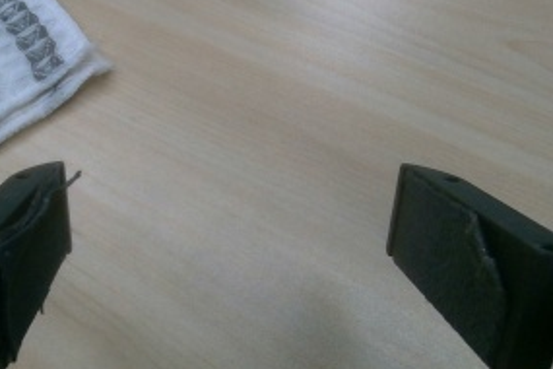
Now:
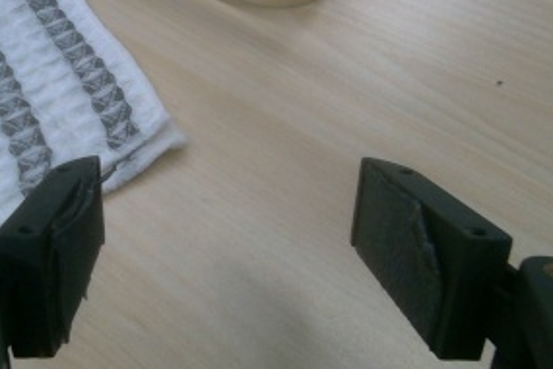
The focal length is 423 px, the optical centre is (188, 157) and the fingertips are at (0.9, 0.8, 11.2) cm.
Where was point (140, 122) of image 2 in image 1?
[64, 54]
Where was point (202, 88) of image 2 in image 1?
[125, 20]
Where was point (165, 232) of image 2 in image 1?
[95, 150]
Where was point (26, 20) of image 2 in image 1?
out of view
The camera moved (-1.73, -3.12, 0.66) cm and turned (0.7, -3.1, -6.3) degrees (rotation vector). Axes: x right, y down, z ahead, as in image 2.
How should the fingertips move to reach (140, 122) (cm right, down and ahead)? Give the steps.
Match in image 1: (64, 54)
Lens distortion: small
With the camera's turn undone = (64, 54) rotated by (-0.7, 3.1, 6.3) degrees = (100, 49)
Parallax in y = 49 − 122 = -73 px
Pixels from centre = 49 − 157 = -108 px
Depth = (focal length × move down − pixels from centre × move ahead) ÷ parallax = (423 × (-3.12) − (-108) × 0.66) ÷ (-73) = (-1319.76 − (-71.28)) ÷ (-73) = -1248.48 ÷ (-73) = 17.1 cm
Right of the camera = (x − centre x) × depth ÷ focal length = (140 − 188) × 17.1 ÷ 423 = -1.9 cm
Down from the camera = (y − centre y) × depth ÷ focal length = (122 − 157) × 17.1 ÷ 423 = -1.4 cm
From the fingertips = (right, down, depth) − fingertips = (-1.9, -1.4, 17.1) − (0.9, 0.8, 11.2) = (-2.8, -2.2, 5.9) cm
Would closing now pinch that exact spot? no
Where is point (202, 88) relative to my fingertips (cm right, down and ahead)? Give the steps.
Match in image 1: (125, 20)
Lens distortion: small
With the camera's turn undone = (125, 20) rotated by (-0.7, 3.1, 6.3) degrees = (163, 22)
Parallax in y = 22 − 88 = -66 px
Pixels from centre = 22 − 157 = -135 px
Depth = (focal length × move down − pixels from centre × move ahead) ÷ parallax = (423 × (-3.12) − (-135) × 0.66) ÷ (-66) = (-1319.76 − (-89.1)) ÷ (-66) = -1230.66 ÷ (-66) = 18.6 cm
Right of the camera = (x − centre x) × depth ÷ focal length = (202 − 188) × 18.6 ÷ 423 = 0.6 cm
Down from the camera = (y − centre y) × depth ÷ focal length = (88 − 157) × 18.6 ÷ 423 = -3.0 cm
From the fingertips = (right, down, depth) − fingertips = (0.6, -3.0, 18.6) − (0.9, 0.8, 11.2) = (-0.3, -3.8, 7.4) cm
Would closing now pinch that exact spot? no
